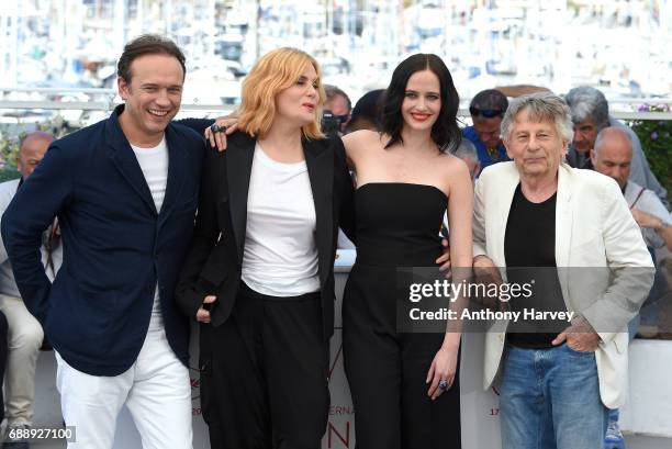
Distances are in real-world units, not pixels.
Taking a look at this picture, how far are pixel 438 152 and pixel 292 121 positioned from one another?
0.59 metres

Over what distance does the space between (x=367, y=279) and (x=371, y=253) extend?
100mm

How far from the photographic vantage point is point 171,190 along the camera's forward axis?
13.4 ft

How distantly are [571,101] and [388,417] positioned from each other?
3.73m

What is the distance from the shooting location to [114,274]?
3982 millimetres

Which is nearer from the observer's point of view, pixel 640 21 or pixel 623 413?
pixel 623 413

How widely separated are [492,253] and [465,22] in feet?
21.0

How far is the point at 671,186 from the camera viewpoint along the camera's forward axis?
826 centimetres

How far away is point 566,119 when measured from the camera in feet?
14.3

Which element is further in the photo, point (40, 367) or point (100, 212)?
point (40, 367)

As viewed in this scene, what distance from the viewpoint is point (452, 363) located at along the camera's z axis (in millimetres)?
4250

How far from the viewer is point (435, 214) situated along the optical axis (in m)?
4.25

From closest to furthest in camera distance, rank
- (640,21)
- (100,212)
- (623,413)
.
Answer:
(100,212) < (623,413) < (640,21)

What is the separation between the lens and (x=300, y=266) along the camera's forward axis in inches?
165

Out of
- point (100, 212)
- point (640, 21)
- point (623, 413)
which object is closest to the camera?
point (100, 212)

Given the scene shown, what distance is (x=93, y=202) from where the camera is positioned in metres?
3.98

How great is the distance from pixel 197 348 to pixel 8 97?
549 cm

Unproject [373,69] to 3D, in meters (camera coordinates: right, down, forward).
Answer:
(0.35, -1.44, 10.55)

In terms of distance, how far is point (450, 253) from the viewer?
430cm

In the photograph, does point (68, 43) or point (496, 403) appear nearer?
point (496, 403)

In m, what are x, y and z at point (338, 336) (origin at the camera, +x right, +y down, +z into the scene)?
(0.01, 0.46, 4.66)

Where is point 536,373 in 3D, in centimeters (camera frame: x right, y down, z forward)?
(75, 56, 428)

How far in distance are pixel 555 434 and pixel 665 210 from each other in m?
2.22
